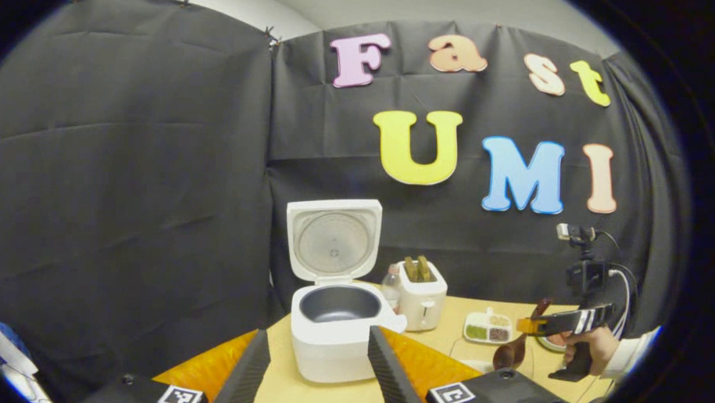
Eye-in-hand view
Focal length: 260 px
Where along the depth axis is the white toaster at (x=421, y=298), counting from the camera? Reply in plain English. The range from the camera to the white toaster at (x=421, y=298) is 0.653 m.
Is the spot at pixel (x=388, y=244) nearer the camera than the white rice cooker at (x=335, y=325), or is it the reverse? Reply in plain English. The nearer to the camera, of the spot at pixel (x=388, y=244) and the white rice cooker at (x=335, y=325), is the white rice cooker at (x=335, y=325).
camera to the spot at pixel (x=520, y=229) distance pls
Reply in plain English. The camera depth at the spot at pixel (x=520, y=229) is 0.852 m.
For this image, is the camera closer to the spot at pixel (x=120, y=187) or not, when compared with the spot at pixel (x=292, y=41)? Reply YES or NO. YES
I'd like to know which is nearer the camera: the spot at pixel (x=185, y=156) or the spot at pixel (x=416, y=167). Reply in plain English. Between the spot at pixel (x=185, y=156) and the spot at pixel (x=416, y=167), the lens is nearest to the spot at pixel (x=185, y=156).
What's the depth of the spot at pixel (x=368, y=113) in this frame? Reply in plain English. From where the picture was taken, the spot at pixel (x=368, y=113) is about 1.026 m away.
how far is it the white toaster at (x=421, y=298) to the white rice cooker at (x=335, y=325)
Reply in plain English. The white rice cooker at (x=335, y=325) lies at a distance from the white toaster at (x=421, y=298) of about 0.298 m.
